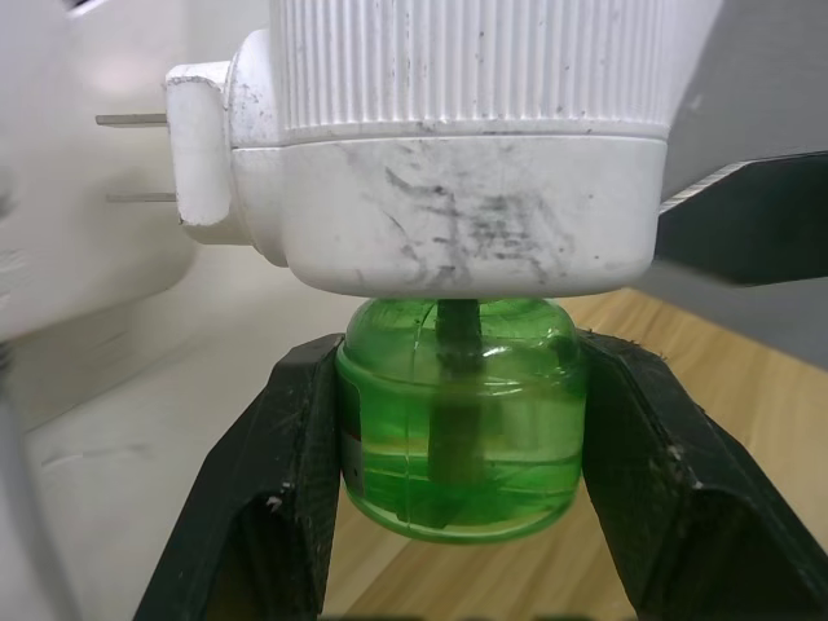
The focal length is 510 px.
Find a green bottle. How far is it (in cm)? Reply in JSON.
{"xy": [461, 395], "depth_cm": 6.9}
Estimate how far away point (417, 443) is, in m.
0.072
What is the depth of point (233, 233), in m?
0.084
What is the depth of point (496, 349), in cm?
6.9
